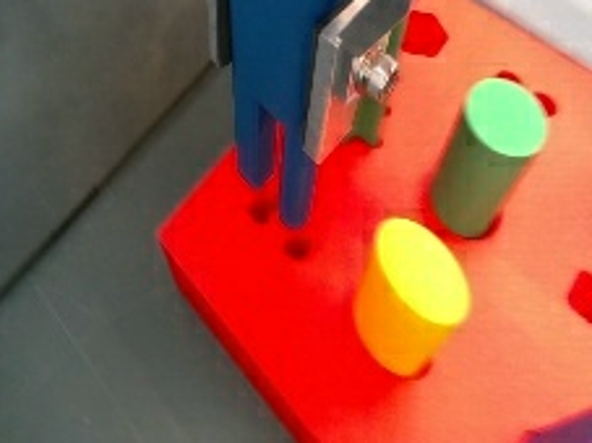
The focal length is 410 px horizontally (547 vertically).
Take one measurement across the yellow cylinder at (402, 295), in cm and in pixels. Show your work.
Actual size ≈ 5.3 cm
Opposite edges: (363, 344), (444, 245)
Size in pixels = √((444 − 363)² + (344 − 245)²) = 128 px
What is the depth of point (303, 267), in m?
0.199
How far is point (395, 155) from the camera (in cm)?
22.4
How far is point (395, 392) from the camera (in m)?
0.172
